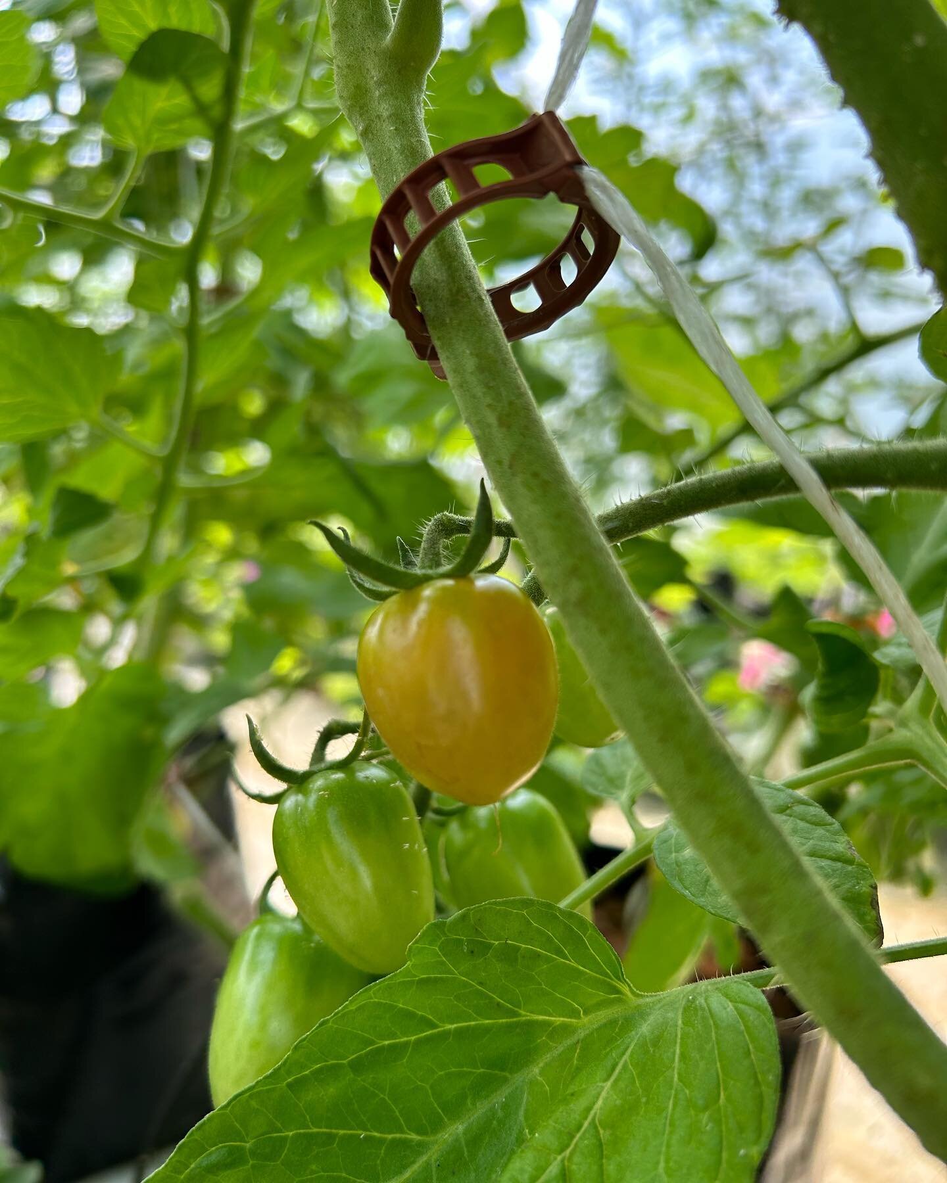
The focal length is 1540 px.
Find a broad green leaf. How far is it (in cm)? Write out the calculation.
Location: (809, 847)
Endpoints: (655, 850), (870, 871)
Size in pixels = √((870 - 655)² + (871 - 850)²) = 216 px
Physical size ≈ 2.9 cm
Depth = focal length × physical size / size in pixels = 1540 × 2.9 / 216 = 20.7 cm
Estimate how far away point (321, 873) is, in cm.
21.0
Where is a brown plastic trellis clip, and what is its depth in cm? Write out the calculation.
Location: (529, 177)
Endpoints: (373, 275), (584, 189)
Size in pixels = √((584 - 373)² + (275 - 189)²) = 228 px
Physical size ≈ 2.5 cm
Depth = focal length × physical size / size in pixels = 1540 × 2.5 / 228 = 16.9 cm
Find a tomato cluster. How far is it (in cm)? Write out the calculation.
Location: (373, 833)
Endpoints: (217, 1103), (547, 609)
Size in pixels = √((547 - 217)² + (1103 - 609)²) = 594 px
Physical size ≈ 8.2 cm
Depth = focal length × physical size / size in pixels = 1540 × 8.2 / 594 = 21.3 cm
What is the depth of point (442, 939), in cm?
19.0
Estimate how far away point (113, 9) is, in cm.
27.0
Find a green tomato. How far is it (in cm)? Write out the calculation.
Location: (356, 863)
Endpoints: (325, 770), (390, 971)
Size in pixels = √((390 - 325)² + (971 - 770)²) = 211 px
Physical size ≈ 2.9 cm
Depth = focal length × physical size / size in pixels = 1540 × 2.9 / 211 = 21.2 cm
